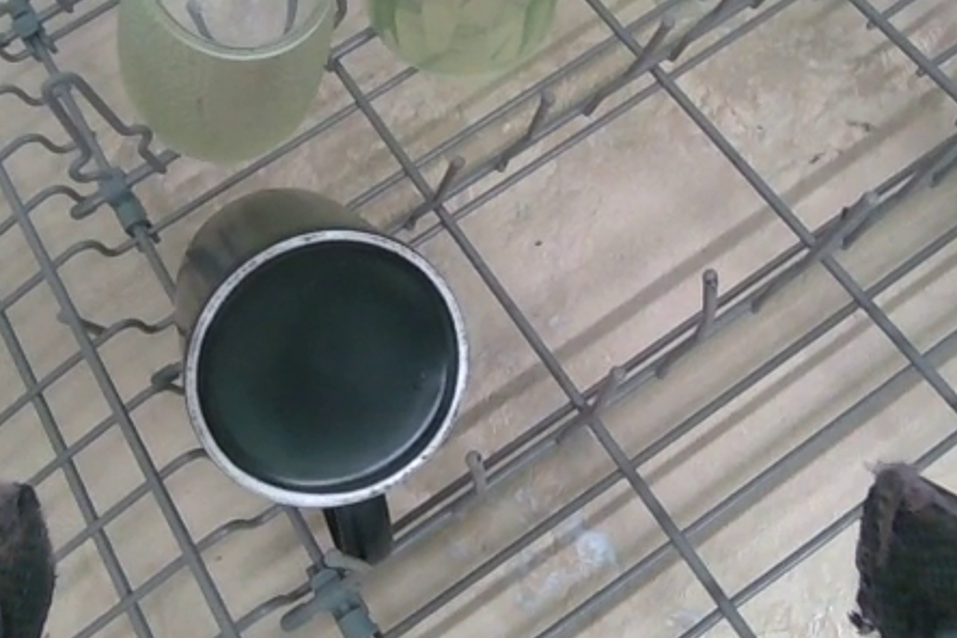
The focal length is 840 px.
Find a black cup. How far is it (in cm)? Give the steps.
Location: (326, 365)
Edge pixels: (237, 482), (386, 235)
Apparent size = √((386 - 237)² + (482 - 235)²) = 288 px
True size ≈ 7.8 cm
Depth = focal length · true size / apparent size = 840 · 7.8 / 288 = 22.8 cm
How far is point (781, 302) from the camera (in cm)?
34.3
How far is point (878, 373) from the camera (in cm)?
33.1
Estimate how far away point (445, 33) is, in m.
0.322
